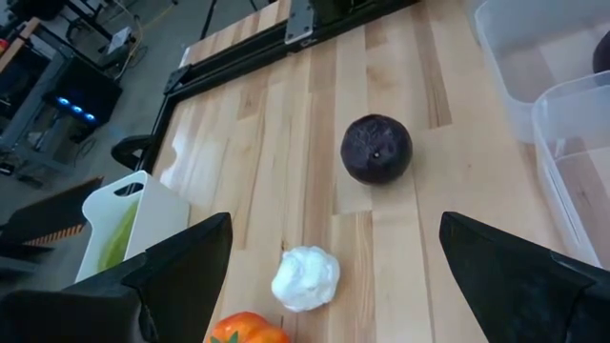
- Which way should the end effector shift to line up with the orange-red tomato at (246, 328), left or right?
Options: right | left
- left
- Which way should the end effector shift to line up with the dark purple fruit at (376, 149), left or right?
Options: right | left
- right
- Which way should the end effector shift to line up with the white garlic at (305, 279), left or right?
Options: left | right
- left
- As seen by the hand camera, should the hand move up or down to line up on the orange-red tomato at (246, 328)?
Options: up | down
- down
- Robot, how far forward along the tool axis is the orange-red tomato at (246, 328) from your fingertips?
Options: 5.9 centimetres | 9.7 centimetres
- 9.7 centimetres
